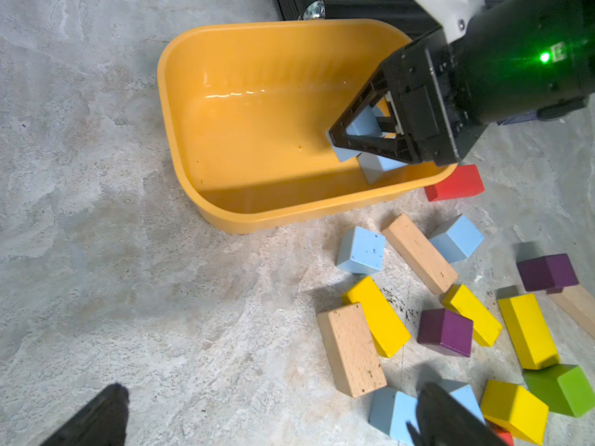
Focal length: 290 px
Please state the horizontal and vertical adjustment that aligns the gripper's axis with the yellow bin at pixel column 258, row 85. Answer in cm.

left by 1.4 centimetres and up by 7.5 centimetres

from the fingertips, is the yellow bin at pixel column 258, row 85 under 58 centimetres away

yep

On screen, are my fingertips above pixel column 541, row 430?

yep

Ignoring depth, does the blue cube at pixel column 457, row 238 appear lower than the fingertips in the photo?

nope

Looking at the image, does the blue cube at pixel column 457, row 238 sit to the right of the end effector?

yep

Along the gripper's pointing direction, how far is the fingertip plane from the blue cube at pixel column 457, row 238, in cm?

17.1 centimetres

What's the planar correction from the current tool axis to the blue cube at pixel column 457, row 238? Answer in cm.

right by 17.0 centimetres and down by 4.1 centimetres

